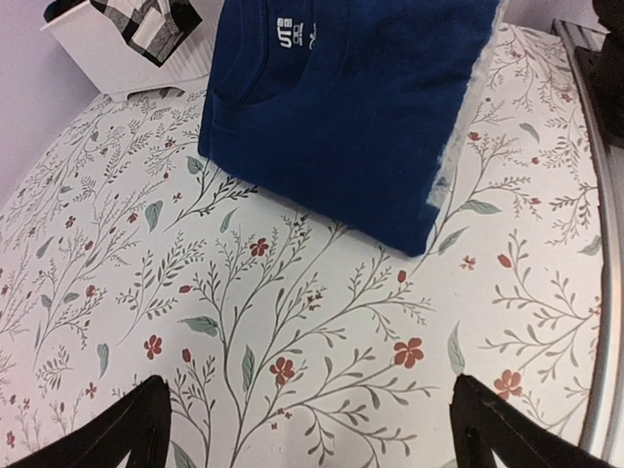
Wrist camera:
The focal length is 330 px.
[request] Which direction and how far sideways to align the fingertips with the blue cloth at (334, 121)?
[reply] For the blue cloth at (334, 121): 1.5 centimeters to the right.
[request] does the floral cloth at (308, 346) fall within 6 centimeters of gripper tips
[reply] no
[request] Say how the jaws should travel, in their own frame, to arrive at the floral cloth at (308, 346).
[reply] The TCP reaches the floral cloth at (308, 346) after a tool-frame translation of 0.1 centimeters to the left, 5.6 centimeters down and 7.8 centimeters forward.
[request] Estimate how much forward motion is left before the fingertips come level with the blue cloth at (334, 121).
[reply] Around 14.0 centimeters forward.
